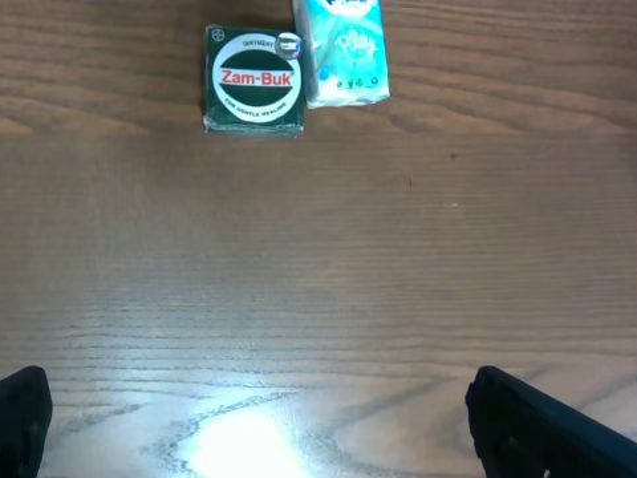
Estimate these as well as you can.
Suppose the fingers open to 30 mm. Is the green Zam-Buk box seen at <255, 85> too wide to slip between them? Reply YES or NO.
YES

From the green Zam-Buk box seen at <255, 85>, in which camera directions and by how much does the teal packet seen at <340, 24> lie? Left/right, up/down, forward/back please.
53 mm right, 37 mm up and 3 mm back

